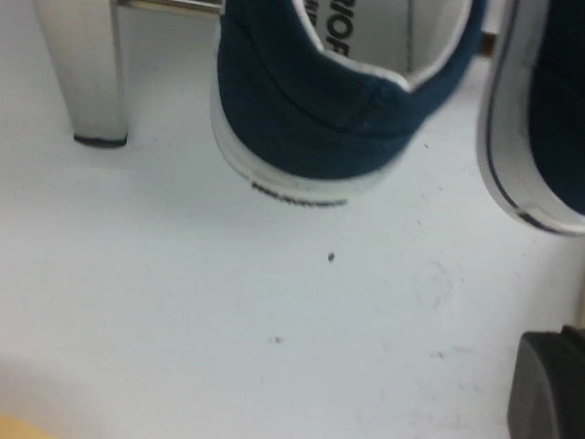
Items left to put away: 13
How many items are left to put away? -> 13 items
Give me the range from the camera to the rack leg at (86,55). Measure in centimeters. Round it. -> 19
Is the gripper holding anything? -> No, the gripper doesn't appear to be holding anything.
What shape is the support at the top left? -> It is long and tapers towards the bottom.
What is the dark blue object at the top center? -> A shoe with a white sole.
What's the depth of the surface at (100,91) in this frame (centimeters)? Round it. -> 22
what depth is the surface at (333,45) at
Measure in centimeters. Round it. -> 20
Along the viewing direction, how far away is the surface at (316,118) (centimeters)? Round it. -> 15
